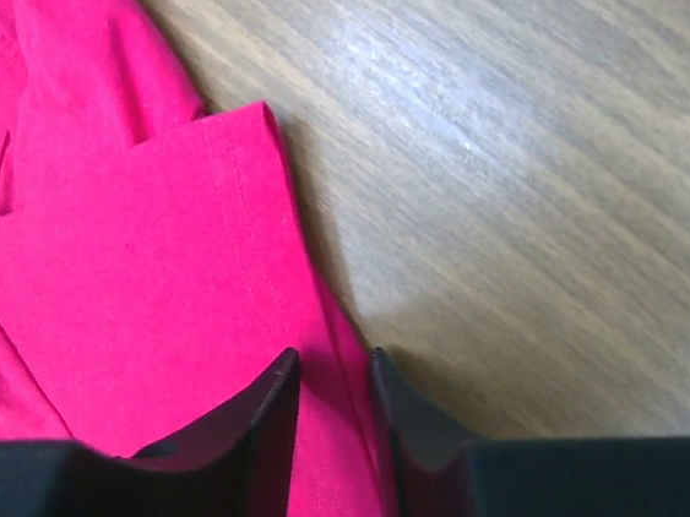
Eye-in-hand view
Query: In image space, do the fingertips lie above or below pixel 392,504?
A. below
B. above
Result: B.
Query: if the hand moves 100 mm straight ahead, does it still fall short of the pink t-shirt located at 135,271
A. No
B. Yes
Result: A.
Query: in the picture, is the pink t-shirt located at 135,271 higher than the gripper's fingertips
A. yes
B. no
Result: A.
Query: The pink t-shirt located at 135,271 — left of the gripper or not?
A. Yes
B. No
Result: A.
